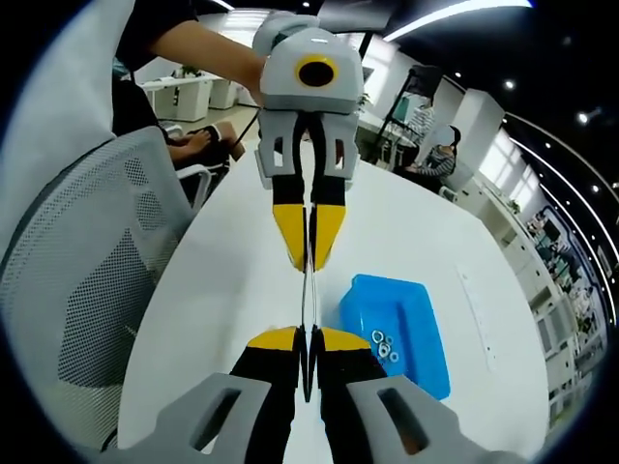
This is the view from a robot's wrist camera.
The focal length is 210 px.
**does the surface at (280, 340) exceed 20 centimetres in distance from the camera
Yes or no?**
no

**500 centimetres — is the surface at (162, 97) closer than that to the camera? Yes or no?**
yes

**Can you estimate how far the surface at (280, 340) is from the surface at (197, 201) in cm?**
71 centimetres

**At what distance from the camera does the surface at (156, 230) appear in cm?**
23 centimetres

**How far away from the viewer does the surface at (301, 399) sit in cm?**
16 centimetres

